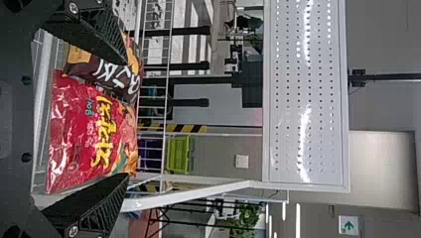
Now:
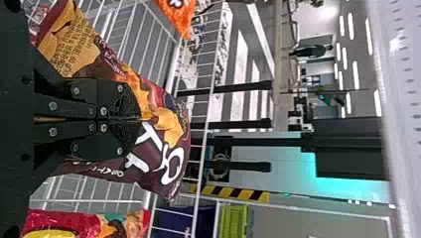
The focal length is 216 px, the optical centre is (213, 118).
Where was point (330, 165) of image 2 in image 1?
[252, 97]
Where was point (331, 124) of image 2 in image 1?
[254, 65]
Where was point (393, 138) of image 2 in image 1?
[266, 59]
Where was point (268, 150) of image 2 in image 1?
[205, 87]
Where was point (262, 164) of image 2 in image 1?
[201, 100]
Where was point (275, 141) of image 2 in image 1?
[211, 80]
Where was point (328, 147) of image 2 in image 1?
[252, 83]
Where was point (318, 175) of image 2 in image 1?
[243, 106]
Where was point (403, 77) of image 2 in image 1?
[274, 28]
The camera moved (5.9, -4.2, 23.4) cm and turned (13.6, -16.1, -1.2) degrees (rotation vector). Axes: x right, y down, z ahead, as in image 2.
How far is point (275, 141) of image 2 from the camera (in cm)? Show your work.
Same point in image 1: (211, 80)
Lens distortion: small
With the camera's turn undone = (211, 80) rotated by (-13.6, 16.1, 1.2) degrees = (273, 132)
Disparity in y = 132 − 141 = -9 px, too small to triangulate
Estimated depth ≈ 122.8 cm
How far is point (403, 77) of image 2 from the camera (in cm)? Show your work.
Same point in image 1: (274, 28)
Lens distortion: small
With the camera's turn undone = (274, 28) rotated by (-13.6, 16.1, 1.2) degrees = (342, 79)
Disparity in x = 342 − 403 = -61 px
Pixels from centre = 342 − 213 = 129 px
Depth = (focal length × move right − pixels from centre × move ahead) / disparity = (216 × 5.9 − 129 × 23.4) / (-61) = (1274.4 − 3018.6) / (-61) = -1744.2 / (-61) = 28.6 cm
